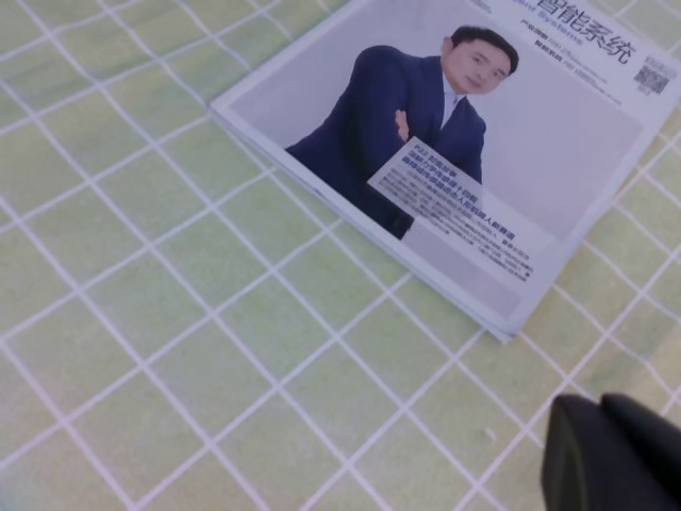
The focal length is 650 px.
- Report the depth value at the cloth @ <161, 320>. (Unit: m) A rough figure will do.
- About 0.30 meters
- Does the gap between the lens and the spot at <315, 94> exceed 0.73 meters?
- No
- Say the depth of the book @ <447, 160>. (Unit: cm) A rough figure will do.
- About 38 centimeters
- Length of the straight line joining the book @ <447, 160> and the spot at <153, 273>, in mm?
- About 183 millimeters
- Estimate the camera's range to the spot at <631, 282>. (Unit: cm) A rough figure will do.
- About 38 centimeters
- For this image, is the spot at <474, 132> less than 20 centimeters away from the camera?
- No
